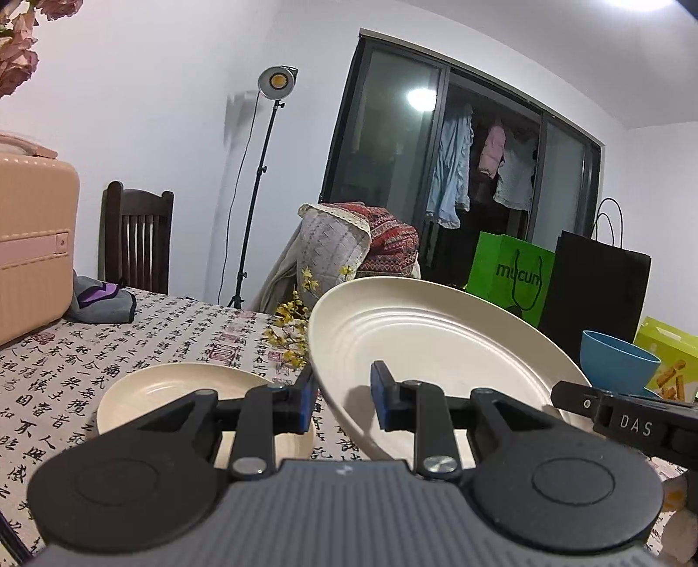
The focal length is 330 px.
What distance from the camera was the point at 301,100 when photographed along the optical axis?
181.8cm

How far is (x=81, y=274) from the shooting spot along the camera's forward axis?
0.62 meters

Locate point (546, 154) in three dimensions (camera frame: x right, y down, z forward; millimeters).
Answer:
(1730, -1178, 2270)

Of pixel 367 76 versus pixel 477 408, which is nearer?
pixel 477 408

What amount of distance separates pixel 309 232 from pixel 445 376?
42.01 inches

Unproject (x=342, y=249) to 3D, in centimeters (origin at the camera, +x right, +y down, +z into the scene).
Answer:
(-1.5, -13.7, 111.0)

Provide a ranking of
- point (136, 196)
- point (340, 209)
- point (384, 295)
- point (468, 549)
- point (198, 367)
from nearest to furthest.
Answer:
point (468, 549) → point (384, 295) → point (198, 367) → point (136, 196) → point (340, 209)

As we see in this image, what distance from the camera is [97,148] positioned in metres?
0.57

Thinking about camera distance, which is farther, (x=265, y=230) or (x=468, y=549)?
(x=265, y=230)

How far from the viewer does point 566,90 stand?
2.03 metres

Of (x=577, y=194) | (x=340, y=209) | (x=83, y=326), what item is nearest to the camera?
(x=83, y=326)

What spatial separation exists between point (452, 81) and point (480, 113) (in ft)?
2.13

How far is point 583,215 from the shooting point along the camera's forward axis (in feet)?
7.92

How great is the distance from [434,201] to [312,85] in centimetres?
148.9

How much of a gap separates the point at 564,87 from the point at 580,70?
36.3 centimetres

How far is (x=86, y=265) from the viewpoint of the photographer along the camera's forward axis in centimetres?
63.8

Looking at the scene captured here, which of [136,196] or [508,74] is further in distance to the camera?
[508,74]

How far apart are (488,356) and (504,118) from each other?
10.359 ft

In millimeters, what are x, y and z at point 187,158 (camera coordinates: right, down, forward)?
(-686, -562, 1201)

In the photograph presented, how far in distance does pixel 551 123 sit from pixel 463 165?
96.5 centimetres

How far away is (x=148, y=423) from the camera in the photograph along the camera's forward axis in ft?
0.23

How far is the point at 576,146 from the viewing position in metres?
2.27

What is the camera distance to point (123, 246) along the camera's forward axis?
776mm
